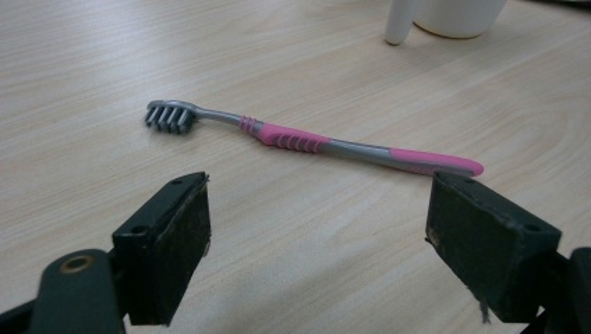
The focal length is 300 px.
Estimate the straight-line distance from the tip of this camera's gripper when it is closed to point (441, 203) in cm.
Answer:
4.1

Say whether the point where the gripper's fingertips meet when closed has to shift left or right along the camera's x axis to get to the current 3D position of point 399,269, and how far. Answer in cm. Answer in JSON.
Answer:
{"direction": "right", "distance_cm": 3.5}

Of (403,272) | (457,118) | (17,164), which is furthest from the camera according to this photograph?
(457,118)

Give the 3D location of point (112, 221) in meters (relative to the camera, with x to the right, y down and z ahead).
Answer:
(-0.084, 0.025, 0.138)

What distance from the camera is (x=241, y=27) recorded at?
0.242 m

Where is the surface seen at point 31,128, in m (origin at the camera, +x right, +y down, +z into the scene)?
(-0.149, -0.022, 0.170)

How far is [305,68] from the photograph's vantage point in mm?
212

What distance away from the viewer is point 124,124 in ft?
0.572

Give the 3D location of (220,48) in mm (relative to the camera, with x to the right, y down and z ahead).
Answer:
(-56, -89, 224)

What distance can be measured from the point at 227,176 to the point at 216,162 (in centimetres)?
1.1

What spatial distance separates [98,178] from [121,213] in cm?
2.7

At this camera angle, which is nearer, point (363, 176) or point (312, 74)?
point (363, 176)

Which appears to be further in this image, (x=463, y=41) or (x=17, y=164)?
(x=463, y=41)

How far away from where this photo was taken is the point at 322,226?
0.141 m

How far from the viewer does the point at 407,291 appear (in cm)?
12.4

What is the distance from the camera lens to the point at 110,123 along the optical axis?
17.4cm

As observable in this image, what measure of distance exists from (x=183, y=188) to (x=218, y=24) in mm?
202

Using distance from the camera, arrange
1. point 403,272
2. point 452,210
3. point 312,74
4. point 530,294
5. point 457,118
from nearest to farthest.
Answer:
point 530,294, point 452,210, point 403,272, point 457,118, point 312,74

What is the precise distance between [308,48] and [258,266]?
0.167m

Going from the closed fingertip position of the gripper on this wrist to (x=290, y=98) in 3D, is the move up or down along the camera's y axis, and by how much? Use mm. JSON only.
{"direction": "up", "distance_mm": 52}

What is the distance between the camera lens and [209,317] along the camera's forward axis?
0.380 ft

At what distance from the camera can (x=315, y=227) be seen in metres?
0.140

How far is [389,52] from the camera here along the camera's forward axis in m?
0.229

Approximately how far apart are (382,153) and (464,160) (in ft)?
0.145

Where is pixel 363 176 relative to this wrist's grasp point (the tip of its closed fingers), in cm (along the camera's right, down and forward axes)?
(2.6, -0.3, 4.5)
